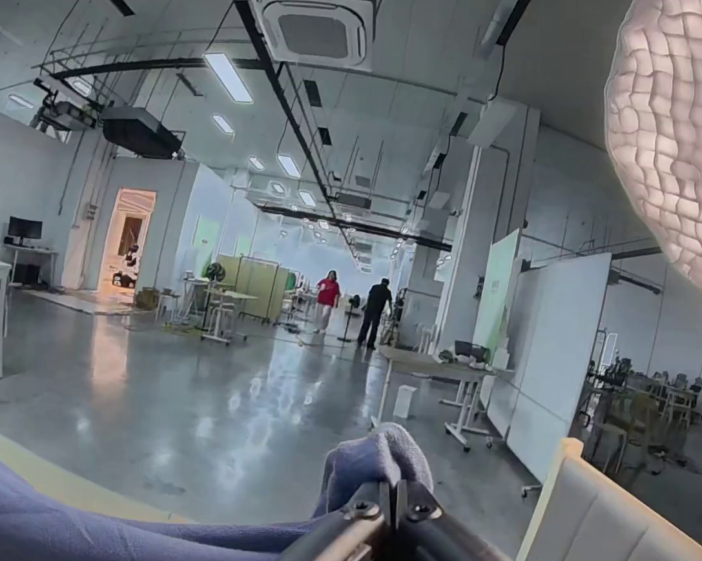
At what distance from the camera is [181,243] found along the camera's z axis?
6.401m

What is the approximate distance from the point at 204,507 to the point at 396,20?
5779 mm

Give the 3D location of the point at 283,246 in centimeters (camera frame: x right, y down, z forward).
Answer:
(-134.1, -67.5, 720.6)

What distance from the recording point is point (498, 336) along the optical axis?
11.031ft

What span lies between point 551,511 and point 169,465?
197.0cm

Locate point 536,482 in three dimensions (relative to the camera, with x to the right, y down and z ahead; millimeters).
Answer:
(1410, 1532, 2264)

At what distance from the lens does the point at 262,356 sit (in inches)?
194.08

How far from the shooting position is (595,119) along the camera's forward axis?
487.0 centimetres

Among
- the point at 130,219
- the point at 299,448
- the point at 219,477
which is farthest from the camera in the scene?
the point at 130,219

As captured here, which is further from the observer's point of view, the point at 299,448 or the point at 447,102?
the point at 447,102

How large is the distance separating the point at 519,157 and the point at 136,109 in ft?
21.725

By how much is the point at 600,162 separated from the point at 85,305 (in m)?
9.583

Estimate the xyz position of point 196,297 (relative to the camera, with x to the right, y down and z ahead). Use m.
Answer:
(-2.781, 0.240, 6.253)

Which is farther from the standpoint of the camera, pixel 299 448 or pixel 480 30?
pixel 480 30

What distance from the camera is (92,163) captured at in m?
5.983

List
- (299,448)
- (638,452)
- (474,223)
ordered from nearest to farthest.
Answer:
(299,448)
(638,452)
(474,223)

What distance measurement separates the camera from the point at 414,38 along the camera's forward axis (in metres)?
4.680

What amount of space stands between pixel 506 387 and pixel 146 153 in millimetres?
7440

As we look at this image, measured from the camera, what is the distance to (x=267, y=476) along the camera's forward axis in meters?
1.931

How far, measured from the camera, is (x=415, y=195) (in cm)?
752.2

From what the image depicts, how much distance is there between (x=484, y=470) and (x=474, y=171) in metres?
4.743

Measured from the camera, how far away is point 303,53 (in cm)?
313.6

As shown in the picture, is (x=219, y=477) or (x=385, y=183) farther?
(x=385, y=183)
